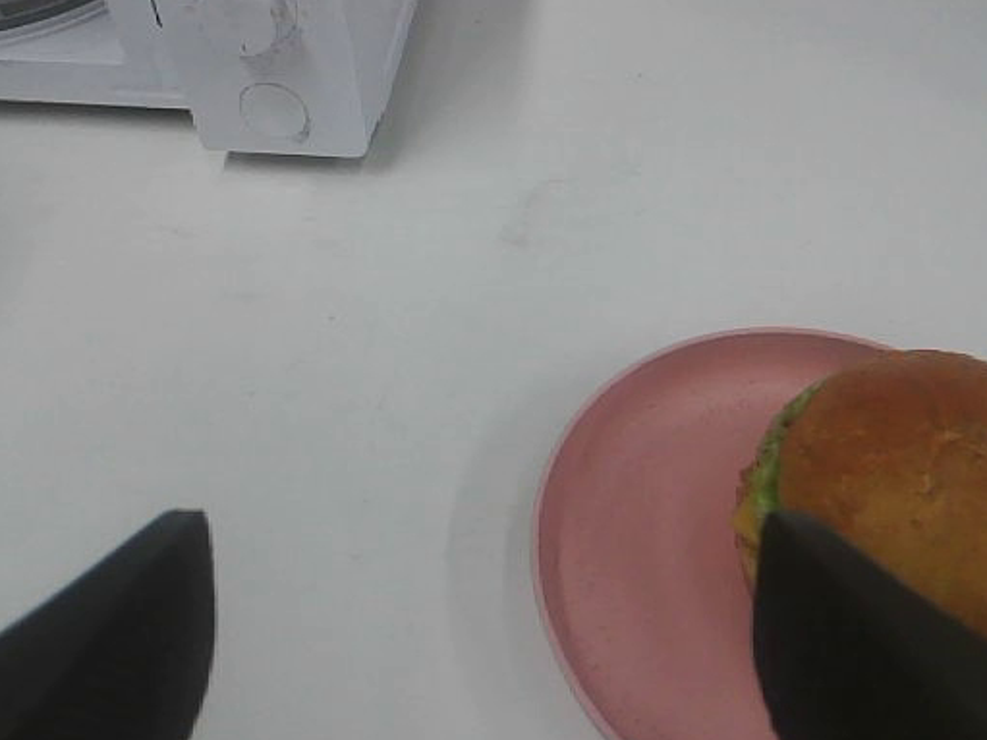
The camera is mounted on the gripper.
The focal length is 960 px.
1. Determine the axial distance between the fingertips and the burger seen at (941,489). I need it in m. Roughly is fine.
0.14
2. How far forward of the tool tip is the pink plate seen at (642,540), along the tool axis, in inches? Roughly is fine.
8
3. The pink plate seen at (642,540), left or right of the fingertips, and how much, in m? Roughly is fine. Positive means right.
+0.06
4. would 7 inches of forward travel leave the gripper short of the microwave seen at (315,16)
yes
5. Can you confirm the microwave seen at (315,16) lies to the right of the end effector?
no
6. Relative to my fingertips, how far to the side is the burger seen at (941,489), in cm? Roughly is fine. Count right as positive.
+13
